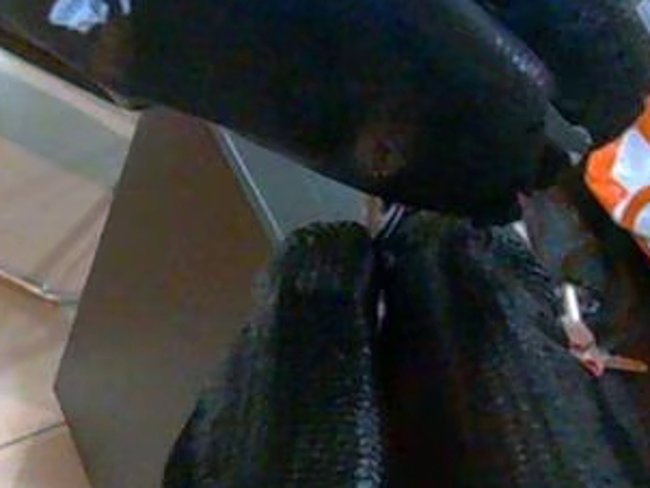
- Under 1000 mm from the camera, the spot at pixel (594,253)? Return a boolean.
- true
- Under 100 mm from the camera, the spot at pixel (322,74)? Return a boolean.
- true
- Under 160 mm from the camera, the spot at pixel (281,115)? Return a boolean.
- true
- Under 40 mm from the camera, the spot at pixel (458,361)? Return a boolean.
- false
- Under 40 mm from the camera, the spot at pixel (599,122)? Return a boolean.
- false
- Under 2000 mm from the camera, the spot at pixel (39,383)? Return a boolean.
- true
